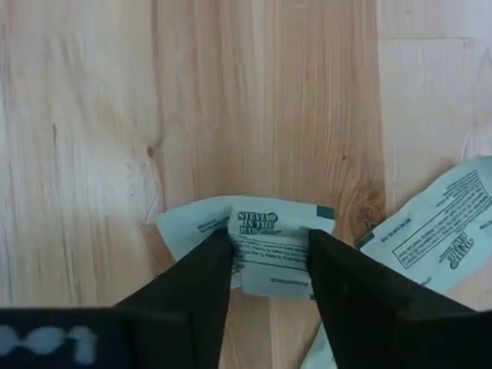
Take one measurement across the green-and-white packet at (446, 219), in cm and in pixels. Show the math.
Real size: about 3.2 cm
Edge pixels: (425, 191), (481, 265)
Apparent size = sqrt((481 - 425)^2 + (265 - 191)^2) = 93 px
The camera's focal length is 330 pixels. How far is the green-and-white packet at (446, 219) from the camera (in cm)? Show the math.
Distance from the camera = focal length * real size / apparent size = 330 * 3.2 / 93 = 11.4 cm
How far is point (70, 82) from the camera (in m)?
0.100
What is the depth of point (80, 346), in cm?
3.5
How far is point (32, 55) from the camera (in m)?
0.098
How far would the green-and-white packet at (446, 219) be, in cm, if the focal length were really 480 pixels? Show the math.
Distance from the camera = focal length * real size / apparent size = 480 * 3.2 / 93 = 16.5 cm
